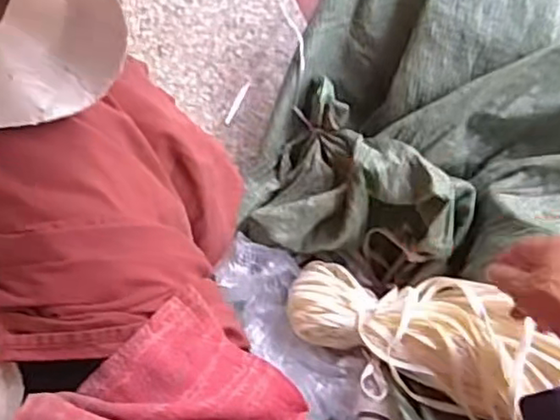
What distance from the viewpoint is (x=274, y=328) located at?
2.363 feet

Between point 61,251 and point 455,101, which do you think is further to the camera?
point 455,101

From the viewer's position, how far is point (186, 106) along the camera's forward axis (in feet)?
2.755

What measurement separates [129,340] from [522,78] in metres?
0.539

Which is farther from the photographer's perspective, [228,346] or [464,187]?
[464,187]

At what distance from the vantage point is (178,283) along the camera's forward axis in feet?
1.164

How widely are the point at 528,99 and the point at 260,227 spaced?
0.309 meters

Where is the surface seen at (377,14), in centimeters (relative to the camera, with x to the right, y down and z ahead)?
(10.7, -22.2, 77.1)

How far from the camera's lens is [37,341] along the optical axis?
31.7 centimetres

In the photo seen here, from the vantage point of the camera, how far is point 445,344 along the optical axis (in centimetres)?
61.2

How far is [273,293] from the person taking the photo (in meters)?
0.728

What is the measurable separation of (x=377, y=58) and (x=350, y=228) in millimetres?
223

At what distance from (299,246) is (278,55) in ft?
0.996

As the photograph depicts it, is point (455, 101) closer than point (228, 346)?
No

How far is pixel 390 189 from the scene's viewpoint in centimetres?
67.0

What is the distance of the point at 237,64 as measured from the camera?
87.4 cm

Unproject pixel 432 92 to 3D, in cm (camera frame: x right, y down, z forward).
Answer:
(15.9, -12.2, 71.5)

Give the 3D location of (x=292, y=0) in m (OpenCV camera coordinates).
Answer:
(0.012, -0.287, 0.912)

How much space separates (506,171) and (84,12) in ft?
1.621

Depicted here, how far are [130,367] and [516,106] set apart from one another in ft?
1.780

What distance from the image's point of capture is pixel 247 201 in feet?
2.398
